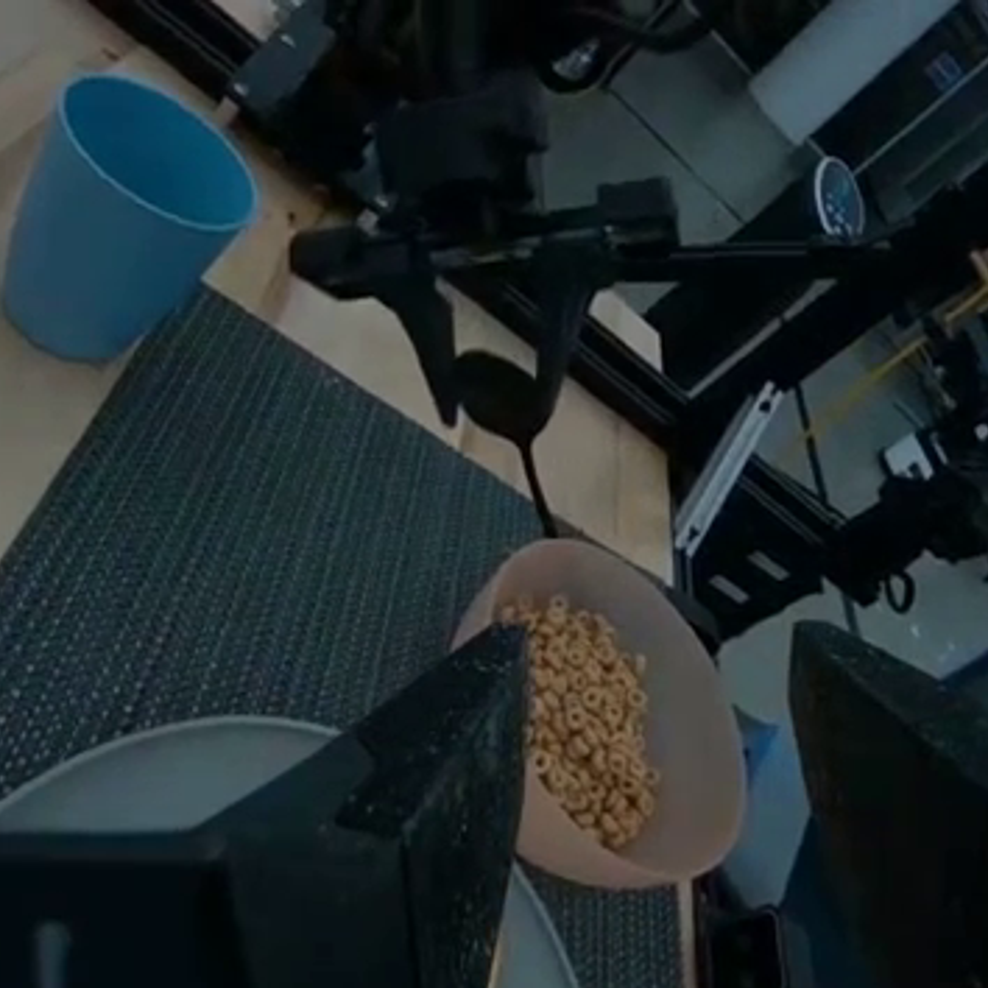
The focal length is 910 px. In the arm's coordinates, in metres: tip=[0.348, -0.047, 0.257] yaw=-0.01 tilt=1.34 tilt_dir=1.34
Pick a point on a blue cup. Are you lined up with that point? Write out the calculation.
Blue cup: at (138, 207)
Where the gripper would land if lowered vertically: below the image
Gap right in the image ≈ -0.106 m
Gap up in the image ≈ 0.253 m
Image right, in the arm's axes = (cos(yaw), sin(yaw)) = (cos(-0.01), sin(-0.01)) = (1.000, -0.010)
Image up, in the arm's axes = (-sin(yaw), cos(yaw)) = (0.010, 1.000)
Move = gap right × image right + gap up × image up = -0.106 × (1.000, -0.010) + 0.253 × (0.010, 1.000) = (-0.103, 0.254) m
Target = tip + move = (0.348, -0.047) + (-0.103, 0.254) = (0.245, 0.207) m
Length of the move = √((-0.103)² + 0.254²) = 0.274 m
Lined up (within 0.02 m)? 0.274 ≥ 0.02, so no
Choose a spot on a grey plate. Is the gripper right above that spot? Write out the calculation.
Grey plate: at (174, 771)
Where the gripper would land if lowered vertically: below the image
Gap right in the image ≈ 0.013 m
Gap up in the image ≈ 0.119 m
Image right, in the arm's axes = (cos(yaw), sin(yaw)) = (cos(-0.01), sin(-0.01)) = (1.000, -0.010)
Image up, in the arm's axes = (-sin(yaw), cos(yaw)) = (0.010, 1.000)
Move = gap right × image right + gap up × image up = 0.013 × (1.000, -0.010) + 0.119 × (0.010, 1.000) = (0.014, 0.119) m
Target = tip + move = (0.348, -0.047) + (0.014, 0.119) = (0.362, 0.072) m
Length of the move = √(0.014² + 0.119²) = 0.120 m
Lined up (within 0.02 m)? 0.120 ≥ 0.02, so no
